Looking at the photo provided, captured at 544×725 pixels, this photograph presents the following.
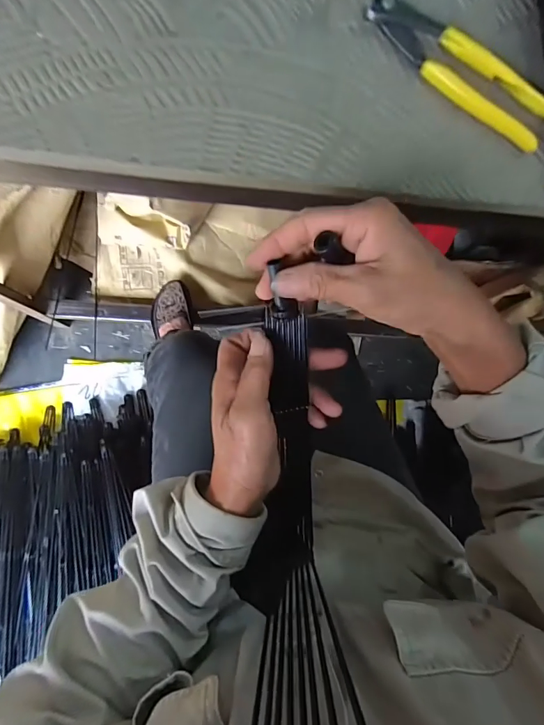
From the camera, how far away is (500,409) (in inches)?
9.52

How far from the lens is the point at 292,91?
11.93 inches

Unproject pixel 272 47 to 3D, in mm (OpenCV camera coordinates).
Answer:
(1, -233, 305)

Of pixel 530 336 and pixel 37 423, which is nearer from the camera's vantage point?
pixel 530 336

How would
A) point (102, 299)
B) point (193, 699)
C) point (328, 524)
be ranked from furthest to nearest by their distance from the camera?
point (102, 299)
point (328, 524)
point (193, 699)

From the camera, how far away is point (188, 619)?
26.2 cm

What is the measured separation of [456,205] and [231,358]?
0.208 meters

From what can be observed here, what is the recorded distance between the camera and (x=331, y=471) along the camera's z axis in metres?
0.452

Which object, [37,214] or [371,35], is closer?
[371,35]

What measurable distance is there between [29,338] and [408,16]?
1.005 metres

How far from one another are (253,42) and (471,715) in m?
0.423

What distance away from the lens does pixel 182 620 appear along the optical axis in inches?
10.23

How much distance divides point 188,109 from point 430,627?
1.201ft

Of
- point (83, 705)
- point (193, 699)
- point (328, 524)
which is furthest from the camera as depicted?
point (328, 524)

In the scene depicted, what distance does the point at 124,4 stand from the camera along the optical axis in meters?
0.294

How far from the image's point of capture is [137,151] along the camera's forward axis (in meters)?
0.280

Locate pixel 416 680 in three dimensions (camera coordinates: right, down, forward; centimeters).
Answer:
(7.0, 15.5, 18.9)

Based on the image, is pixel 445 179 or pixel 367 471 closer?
pixel 445 179

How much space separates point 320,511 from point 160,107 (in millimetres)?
401

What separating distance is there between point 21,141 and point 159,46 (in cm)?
11.7

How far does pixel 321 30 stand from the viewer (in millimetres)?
310

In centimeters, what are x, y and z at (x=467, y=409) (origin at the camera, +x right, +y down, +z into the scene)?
(12.9, 3.2, 26.0)

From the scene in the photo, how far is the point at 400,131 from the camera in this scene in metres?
0.302
